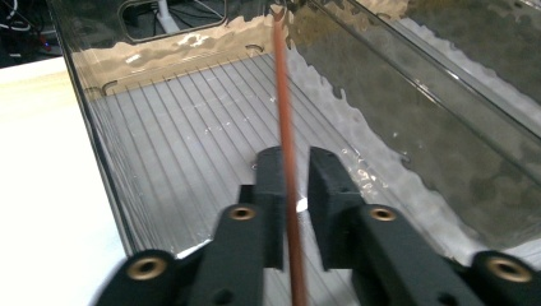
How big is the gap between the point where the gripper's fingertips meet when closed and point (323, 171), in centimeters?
2.9

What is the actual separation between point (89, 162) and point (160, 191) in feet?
0.183

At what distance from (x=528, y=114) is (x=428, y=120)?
0.616ft

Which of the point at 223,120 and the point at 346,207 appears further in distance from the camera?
the point at 223,120

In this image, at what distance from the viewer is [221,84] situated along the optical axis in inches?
9.47

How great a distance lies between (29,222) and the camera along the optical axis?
0.536 feet

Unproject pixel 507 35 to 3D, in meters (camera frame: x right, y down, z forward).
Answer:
(0.217, -0.108, 0.253)

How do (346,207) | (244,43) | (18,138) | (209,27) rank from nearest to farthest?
1. (346,207)
2. (18,138)
3. (209,27)
4. (244,43)

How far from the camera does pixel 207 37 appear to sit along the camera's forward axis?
24.2cm

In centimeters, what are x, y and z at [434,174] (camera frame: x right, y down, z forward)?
(9.5, 1.2, 15.9)

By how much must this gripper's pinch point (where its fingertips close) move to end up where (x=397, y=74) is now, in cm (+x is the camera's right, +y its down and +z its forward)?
(6.2, -5.2, 4.3)

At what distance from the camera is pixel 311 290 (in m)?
0.153

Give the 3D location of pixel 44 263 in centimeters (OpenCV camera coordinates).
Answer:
(-12.5, 6.1, 15.2)

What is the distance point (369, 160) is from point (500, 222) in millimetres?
83

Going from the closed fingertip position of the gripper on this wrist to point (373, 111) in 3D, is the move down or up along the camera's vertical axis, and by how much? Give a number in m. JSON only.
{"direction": "up", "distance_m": 0.035}

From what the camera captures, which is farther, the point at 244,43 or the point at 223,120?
the point at 244,43

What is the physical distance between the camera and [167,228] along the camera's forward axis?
16.7 centimetres

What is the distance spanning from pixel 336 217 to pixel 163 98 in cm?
19.3

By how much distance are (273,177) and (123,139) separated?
15.9 cm

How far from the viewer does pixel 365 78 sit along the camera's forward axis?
0.582 ft

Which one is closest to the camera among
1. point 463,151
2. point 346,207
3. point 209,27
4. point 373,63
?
point 346,207

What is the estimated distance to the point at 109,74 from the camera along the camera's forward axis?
0.222 meters

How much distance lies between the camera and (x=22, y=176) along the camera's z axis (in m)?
0.179

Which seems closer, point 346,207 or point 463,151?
point 346,207

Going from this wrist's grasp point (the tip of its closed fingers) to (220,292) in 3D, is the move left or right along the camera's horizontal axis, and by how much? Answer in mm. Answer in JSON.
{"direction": "left", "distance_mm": 18}

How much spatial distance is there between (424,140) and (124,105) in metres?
0.215

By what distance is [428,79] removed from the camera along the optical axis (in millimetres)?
168
